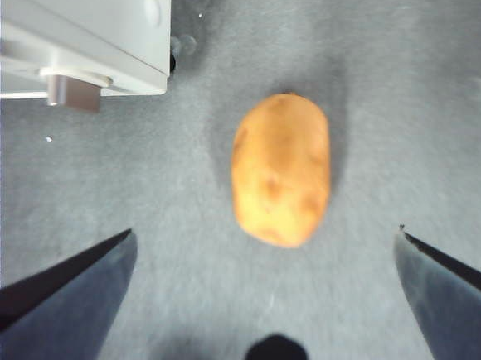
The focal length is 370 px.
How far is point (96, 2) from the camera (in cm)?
17.9
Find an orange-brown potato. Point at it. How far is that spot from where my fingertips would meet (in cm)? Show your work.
Where the fingertips would meet: pixel (271, 238), depth ~ 13.4 cm
Orange-brown potato: pixel (281, 169), depth ~ 21.8 cm
Forward = object depth - fingertip depth = 21.8 - 13.4 = 8.4 cm
Right of the fingertips ~ 0.6 cm
Down from the fingertips ~ -2.4 cm
Distance = sqrt(forward**2 + right**2 + down**2) = sqrt(8.4**2 + 0.6**2 + (-2.4)**2) = 8.8 cm
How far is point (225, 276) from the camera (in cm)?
27.6
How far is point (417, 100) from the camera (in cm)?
25.3
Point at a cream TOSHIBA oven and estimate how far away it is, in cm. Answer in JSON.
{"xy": [84, 27], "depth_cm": 17.1}
